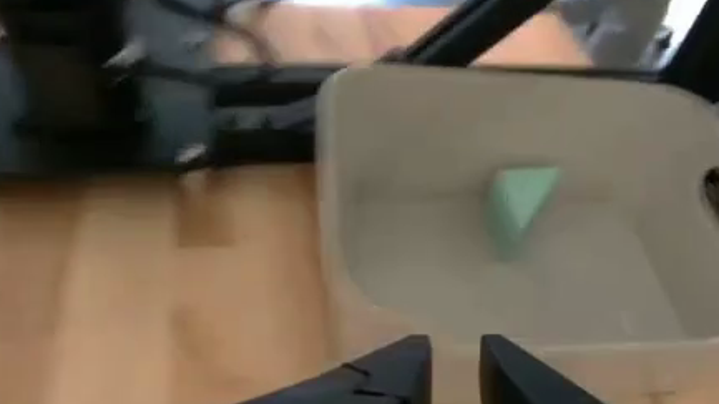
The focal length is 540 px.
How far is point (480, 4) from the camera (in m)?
0.274
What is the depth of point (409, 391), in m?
0.075
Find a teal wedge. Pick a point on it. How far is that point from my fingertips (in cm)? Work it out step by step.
Where the fingertips would meet: pixel (455, 361), depth ~ 11.0 cm
Teal wedge: pixel (522, 203), depth ~ 28.3 cm
Ahead = object depth - fingertip depth = 28.3 - 11.0 = 17.3 cm
Right of the fingertips ~ 5.1 cm
Down from the fingertips ~ -5.2 cm
Total distance = sqrt(ahead**2 + right**2 + down**2) = sqrt(17.3**2 + 5.1**2 + (-5.2)**2) = 18.8 cm
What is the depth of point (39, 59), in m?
0.242
